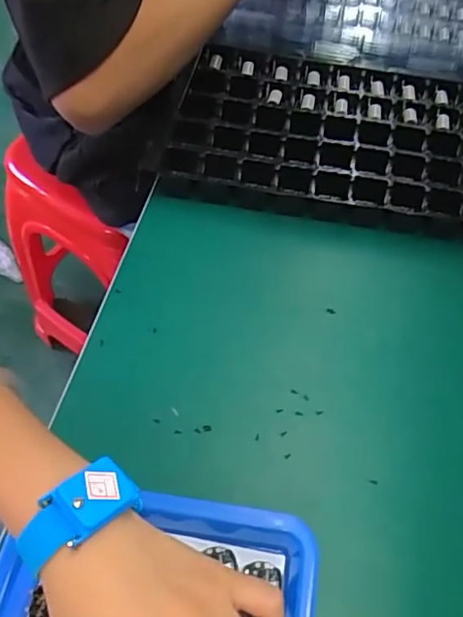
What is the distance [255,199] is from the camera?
1.551 feet

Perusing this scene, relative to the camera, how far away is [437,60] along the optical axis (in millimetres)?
548

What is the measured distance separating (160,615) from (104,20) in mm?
382

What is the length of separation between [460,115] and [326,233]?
189 millimetres

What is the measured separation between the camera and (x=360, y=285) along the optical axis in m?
0.440

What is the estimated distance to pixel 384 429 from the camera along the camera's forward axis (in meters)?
0.377

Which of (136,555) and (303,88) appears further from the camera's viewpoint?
(303,88)

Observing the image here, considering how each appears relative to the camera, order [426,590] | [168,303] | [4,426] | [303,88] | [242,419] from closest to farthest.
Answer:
[4,426], [426,590], [242,419], [168,303], [303,88]

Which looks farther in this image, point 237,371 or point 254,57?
point 254,57

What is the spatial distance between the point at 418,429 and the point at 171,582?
0.206 meters

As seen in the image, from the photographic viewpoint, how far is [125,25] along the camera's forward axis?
0.407m

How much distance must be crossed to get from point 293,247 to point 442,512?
23.2 cm

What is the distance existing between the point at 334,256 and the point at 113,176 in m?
0.326

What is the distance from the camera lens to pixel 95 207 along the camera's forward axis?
2.376ft

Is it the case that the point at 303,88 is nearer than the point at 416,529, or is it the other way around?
the point at 416,529

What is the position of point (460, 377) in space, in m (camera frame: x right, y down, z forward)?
(0.169, 0.051, 0.395)

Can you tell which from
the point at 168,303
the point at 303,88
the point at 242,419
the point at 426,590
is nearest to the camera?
the point at 426,590

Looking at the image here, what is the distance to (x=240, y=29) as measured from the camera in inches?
22.25

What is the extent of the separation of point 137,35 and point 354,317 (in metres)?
0.265

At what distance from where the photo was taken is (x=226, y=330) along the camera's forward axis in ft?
1.379

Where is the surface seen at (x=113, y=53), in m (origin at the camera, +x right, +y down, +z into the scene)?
(-0.085, -0.184, 0.407)

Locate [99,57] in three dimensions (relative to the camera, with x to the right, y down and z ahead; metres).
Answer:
(-0.095, -0.181, 0.407)

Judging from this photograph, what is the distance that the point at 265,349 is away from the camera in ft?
1.345
